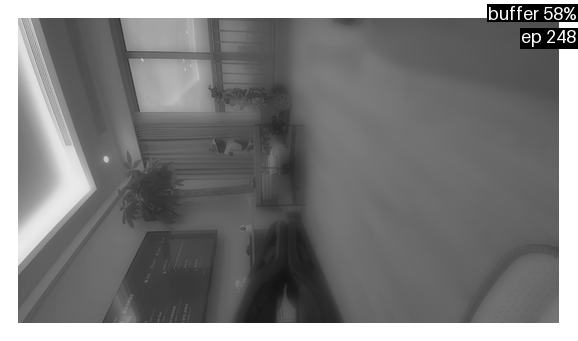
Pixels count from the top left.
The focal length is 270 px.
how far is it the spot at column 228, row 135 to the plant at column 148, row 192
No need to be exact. 1.3m
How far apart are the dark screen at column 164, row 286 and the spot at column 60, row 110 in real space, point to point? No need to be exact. 2.2m
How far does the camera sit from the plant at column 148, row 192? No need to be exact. 3.1m
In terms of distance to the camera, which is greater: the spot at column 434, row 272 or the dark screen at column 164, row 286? the dark screen at column 164, row 286
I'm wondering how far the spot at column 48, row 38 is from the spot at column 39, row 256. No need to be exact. 2.2m
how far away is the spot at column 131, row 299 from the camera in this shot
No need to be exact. 2.1m
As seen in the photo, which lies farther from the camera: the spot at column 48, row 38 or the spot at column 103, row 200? the spot at column 103, row 200
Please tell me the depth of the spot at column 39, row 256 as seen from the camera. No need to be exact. 2.4m
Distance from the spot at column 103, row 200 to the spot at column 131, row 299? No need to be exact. 1.8m
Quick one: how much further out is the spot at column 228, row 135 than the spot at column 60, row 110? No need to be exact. 1.0m
